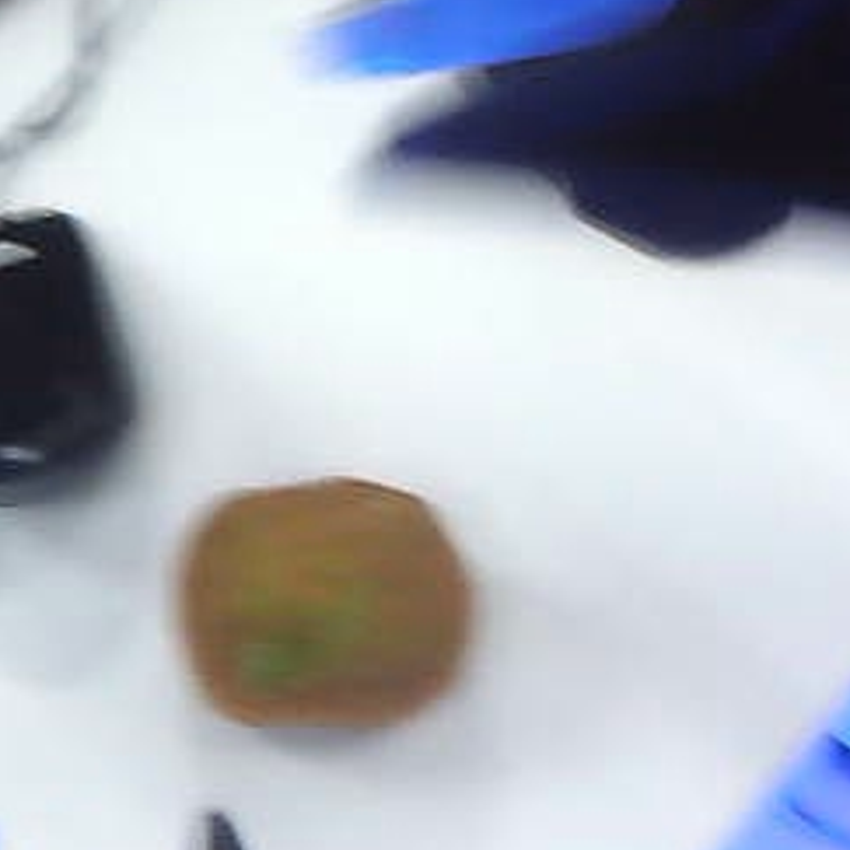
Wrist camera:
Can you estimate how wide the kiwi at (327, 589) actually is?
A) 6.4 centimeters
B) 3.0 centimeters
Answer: A
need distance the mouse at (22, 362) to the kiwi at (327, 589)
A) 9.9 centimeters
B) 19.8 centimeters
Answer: A
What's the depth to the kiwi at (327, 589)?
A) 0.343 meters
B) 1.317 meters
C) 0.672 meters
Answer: A
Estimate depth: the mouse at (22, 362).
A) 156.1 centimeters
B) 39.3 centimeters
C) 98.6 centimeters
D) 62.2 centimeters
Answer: B
